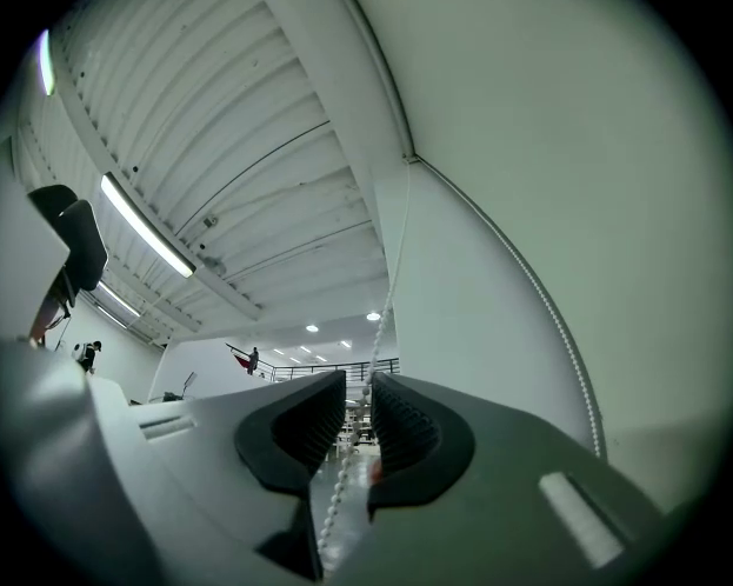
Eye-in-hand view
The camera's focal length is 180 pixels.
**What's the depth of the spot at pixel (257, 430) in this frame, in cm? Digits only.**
4.5

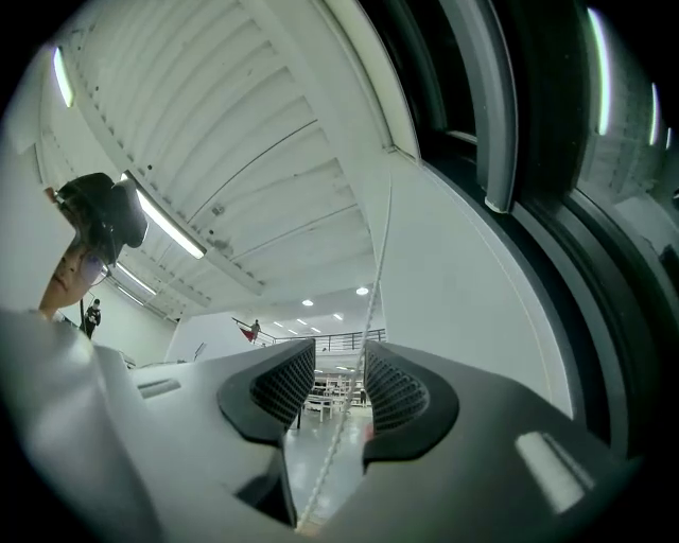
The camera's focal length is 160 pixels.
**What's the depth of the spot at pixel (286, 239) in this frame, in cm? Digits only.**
158.0

